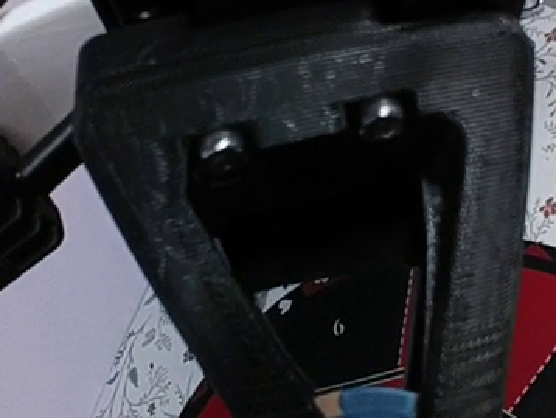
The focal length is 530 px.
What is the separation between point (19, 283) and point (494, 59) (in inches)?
22.37

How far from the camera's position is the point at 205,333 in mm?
68

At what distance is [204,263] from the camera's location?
0.226 ft

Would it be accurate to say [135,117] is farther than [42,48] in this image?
No

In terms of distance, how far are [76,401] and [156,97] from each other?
1.939 ft

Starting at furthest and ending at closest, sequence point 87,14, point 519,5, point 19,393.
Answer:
1. point 19,393
2. point 87,14
3. point 519,5

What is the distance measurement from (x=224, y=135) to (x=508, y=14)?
4.3 centimetres

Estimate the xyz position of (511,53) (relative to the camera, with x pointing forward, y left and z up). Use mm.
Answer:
(66, -32, 22)

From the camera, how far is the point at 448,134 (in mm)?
70

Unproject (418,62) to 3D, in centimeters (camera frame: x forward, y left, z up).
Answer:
(6.6, -1.8, 1.9)

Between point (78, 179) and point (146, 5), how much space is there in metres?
0.551

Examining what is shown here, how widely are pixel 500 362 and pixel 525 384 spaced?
249 mm

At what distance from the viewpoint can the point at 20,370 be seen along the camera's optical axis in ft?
1.715

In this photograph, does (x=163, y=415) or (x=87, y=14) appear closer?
(x=87, y=14)

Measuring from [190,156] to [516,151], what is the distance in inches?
1.74

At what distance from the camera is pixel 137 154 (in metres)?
0.068

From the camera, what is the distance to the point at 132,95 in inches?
2.64

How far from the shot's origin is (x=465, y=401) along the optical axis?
0.215ft

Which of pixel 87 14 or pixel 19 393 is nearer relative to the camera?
pixel 87 14

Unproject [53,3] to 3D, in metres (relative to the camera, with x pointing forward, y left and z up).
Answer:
(0.087, 0.042, 0.037)

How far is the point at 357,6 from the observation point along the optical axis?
0.228 ft

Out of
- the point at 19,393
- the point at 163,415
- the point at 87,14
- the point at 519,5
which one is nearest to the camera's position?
the point at 519,5

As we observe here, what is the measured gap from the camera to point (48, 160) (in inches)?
3.78
